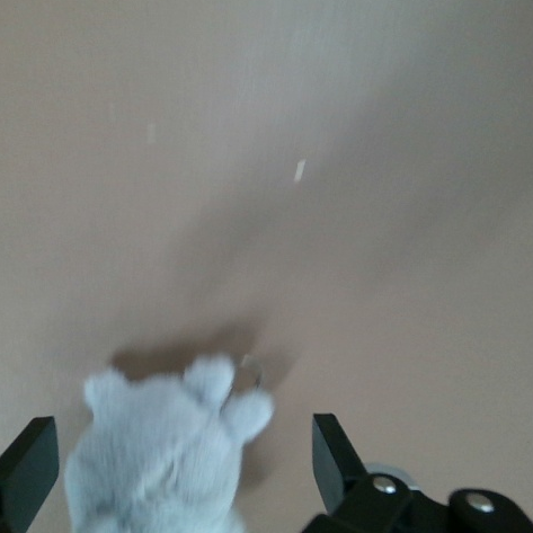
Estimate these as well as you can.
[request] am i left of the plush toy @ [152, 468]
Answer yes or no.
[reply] No.
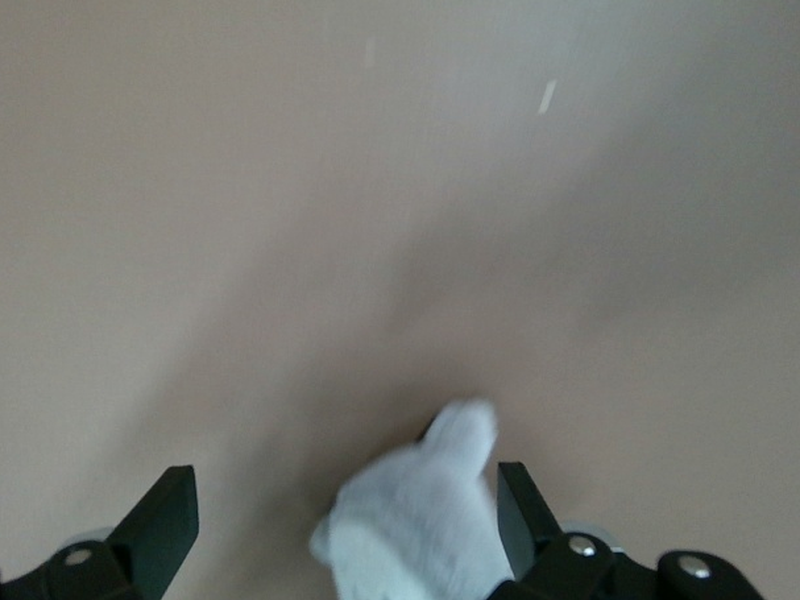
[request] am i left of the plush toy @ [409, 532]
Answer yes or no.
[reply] Yes.
